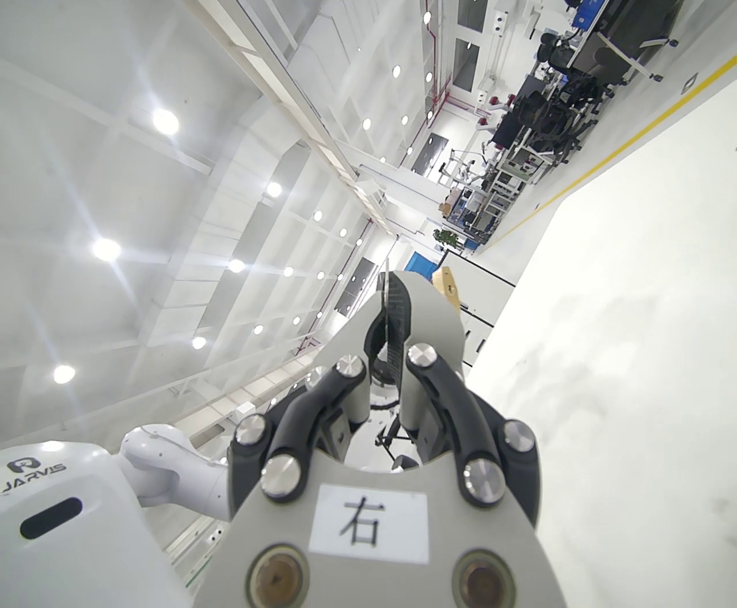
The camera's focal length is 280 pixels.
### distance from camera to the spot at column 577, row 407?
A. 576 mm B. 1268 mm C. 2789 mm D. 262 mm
D.

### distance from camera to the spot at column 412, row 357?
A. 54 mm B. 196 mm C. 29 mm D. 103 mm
D.

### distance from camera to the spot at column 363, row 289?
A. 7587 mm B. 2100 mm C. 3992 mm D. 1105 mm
A.

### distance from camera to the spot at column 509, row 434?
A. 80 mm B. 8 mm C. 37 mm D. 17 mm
A.

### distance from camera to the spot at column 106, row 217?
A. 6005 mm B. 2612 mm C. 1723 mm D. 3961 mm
B.

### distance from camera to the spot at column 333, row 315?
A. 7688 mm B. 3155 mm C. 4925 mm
A.

